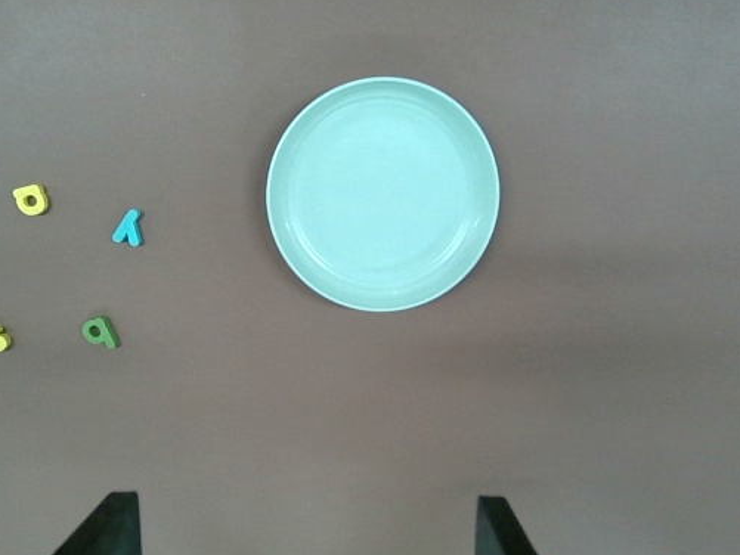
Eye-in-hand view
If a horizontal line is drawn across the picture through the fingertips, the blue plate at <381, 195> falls above it.
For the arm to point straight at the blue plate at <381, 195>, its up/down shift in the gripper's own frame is 0.112 meters up.
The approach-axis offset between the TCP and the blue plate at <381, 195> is 0.357 meters.
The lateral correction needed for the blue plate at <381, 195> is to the right.
